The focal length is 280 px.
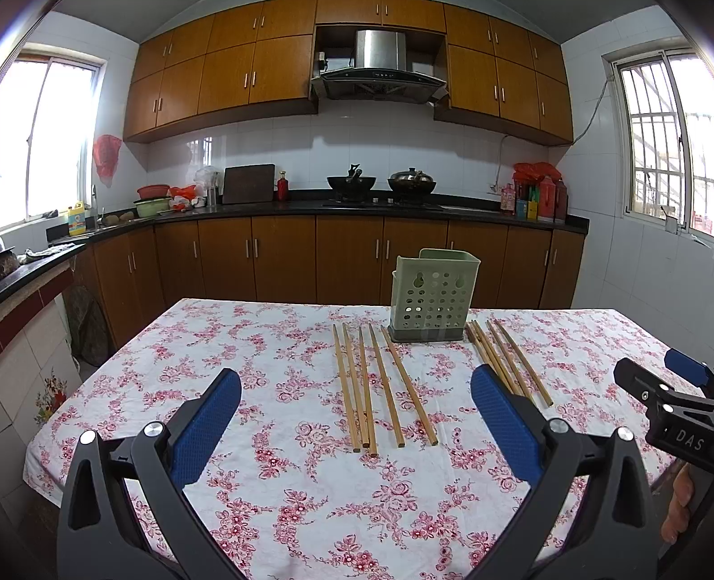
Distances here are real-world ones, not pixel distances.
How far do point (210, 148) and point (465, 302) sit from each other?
2.32m

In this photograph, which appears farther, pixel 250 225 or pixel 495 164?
pixel 495 164

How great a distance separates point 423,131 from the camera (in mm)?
1848

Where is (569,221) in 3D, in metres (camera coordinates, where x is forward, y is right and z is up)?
(1.703, 1.709, 0.550)

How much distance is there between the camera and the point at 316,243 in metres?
1.56

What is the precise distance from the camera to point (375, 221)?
1.52m

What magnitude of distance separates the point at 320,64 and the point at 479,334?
2.15m

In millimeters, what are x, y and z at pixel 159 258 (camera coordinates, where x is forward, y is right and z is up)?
(1552, -1364, 220)

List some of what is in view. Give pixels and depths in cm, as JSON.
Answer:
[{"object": "pale green perforated utensil holder", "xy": [430, 295], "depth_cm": 42.4}, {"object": "flowered table", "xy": [268, 357], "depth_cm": 39.3}]

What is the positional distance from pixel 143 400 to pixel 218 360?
135 millimetres

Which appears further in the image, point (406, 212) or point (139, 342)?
point (406, 212)

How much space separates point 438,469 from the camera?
0.717 feet

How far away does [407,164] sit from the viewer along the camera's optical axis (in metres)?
1.93

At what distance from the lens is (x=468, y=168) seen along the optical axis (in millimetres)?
1936

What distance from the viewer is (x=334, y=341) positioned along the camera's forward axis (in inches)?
17.43

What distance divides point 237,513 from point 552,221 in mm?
2310

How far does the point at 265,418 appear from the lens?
27.7cm

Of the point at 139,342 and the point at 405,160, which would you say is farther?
the point at 405,160
